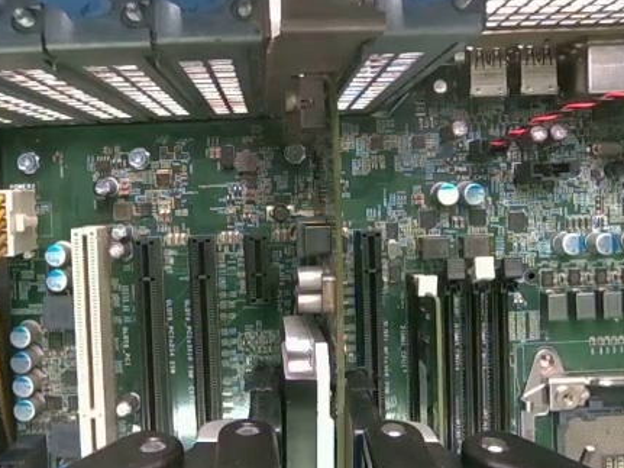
[INFO] the surface at <520, 168> distance to camera: 217 mm
[INFO] the surface at <123, 220> distance to camera: 209 mm
[INFO] the surface at <443, 245> distance to camera: 215 mm
[INFO] the surface at <258, 32> distance to camera: 105 mm
[INFO] the surface at <585, 291> distance to camera: 223 mm
[INFO] the surface at <458, 251> distance to camera: 217 mm
[INFO] the surface at <352, 90> camera range: 162 mm
[INFO] the surface at <352, 90> to the surface at <443, 245> dist: 79 mm
